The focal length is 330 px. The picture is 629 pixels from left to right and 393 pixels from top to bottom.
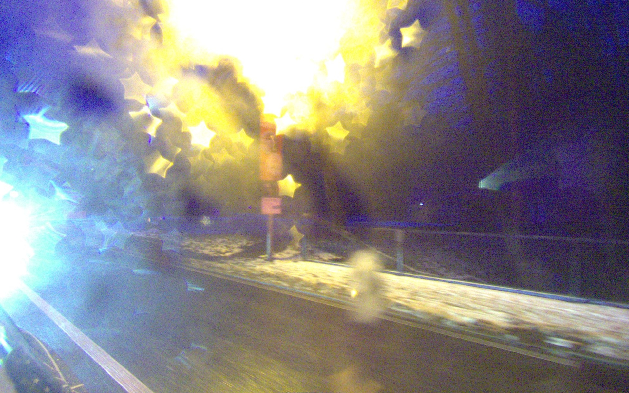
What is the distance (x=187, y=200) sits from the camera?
141 feet

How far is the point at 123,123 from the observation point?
79101 mm

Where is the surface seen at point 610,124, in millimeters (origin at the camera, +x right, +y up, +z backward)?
(15372, 3516, -16695)

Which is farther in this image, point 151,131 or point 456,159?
point 151,131

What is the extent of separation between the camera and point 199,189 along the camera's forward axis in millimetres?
47218

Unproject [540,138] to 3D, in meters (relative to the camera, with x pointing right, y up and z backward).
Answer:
(13.27, 3.18, -18.79)

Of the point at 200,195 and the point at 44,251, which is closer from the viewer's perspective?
the point at 44,251

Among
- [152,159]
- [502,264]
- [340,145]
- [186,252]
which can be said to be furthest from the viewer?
[152,159]

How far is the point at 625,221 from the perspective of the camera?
728 inches

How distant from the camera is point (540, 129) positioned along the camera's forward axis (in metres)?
18.7

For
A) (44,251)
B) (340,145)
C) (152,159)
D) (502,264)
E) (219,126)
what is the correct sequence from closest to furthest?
(44,251), (502,264), (219,126), (340,145), (152,159)

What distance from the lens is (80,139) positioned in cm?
3731

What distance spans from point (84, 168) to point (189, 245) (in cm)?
3555

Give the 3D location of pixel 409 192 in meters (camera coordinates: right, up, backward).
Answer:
(15.29, 0.41, -50.28)

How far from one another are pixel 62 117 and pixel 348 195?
1362 inches

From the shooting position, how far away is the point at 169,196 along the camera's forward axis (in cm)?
4599

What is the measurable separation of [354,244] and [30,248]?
12.0 metres

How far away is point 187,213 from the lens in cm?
4353

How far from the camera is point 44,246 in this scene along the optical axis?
41.2 feet

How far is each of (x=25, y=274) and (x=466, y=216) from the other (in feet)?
119

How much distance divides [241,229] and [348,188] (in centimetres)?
1181

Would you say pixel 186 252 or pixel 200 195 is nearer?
pixel 186 252

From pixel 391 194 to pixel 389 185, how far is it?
1.39 meters
